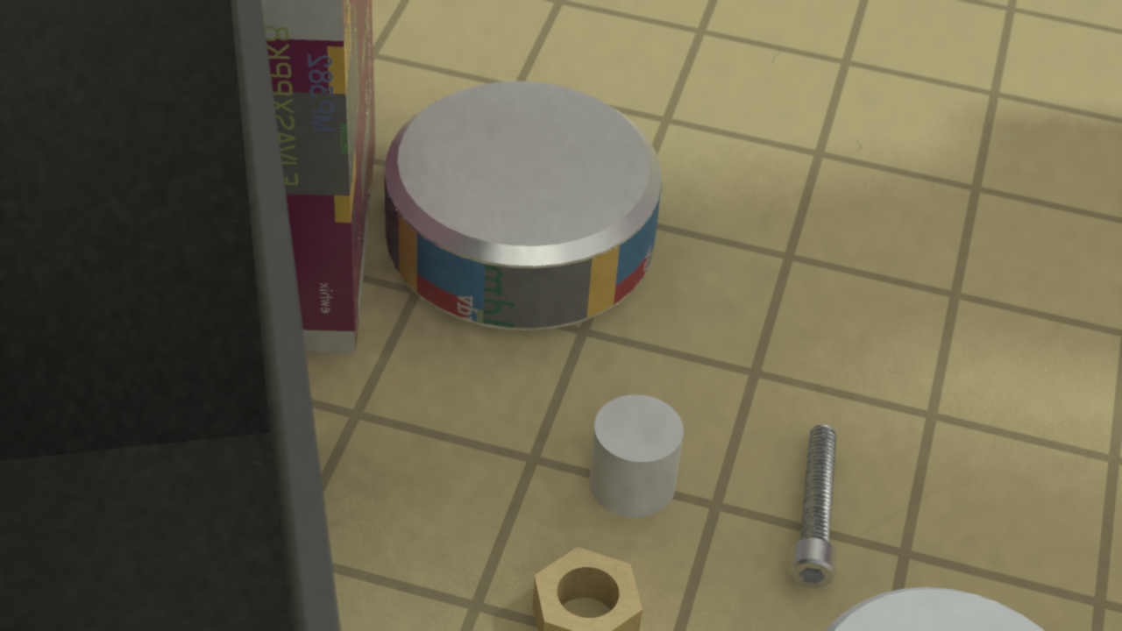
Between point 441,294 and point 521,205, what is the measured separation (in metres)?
0.036

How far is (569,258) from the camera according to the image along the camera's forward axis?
54.5 cm

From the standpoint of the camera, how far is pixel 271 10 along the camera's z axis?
46.7 cm

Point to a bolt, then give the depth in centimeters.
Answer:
[816,514], 51.1 centimeters

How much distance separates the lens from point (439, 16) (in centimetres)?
67.7

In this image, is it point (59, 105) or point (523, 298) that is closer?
point (59, 105)

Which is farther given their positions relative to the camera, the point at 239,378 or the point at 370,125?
the point at 370,125

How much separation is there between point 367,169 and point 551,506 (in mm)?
133

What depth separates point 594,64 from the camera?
662 mm

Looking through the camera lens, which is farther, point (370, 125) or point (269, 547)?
point (370, 125)

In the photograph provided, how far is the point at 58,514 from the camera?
1.658 feet

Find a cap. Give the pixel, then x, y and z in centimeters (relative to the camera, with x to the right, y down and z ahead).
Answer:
(635, 456), at (2.0, 3.8, 50.3)

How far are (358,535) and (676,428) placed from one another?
91 mm

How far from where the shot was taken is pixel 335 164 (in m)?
0.503

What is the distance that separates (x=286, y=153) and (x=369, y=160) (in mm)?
95

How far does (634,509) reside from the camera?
20.30 inches

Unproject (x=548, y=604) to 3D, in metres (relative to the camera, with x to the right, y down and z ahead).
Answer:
(-0.003, 0.074, 0.480)

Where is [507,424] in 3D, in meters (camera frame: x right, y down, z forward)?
(-0.015, 0.032, 0.540)

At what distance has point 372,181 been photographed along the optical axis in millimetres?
612
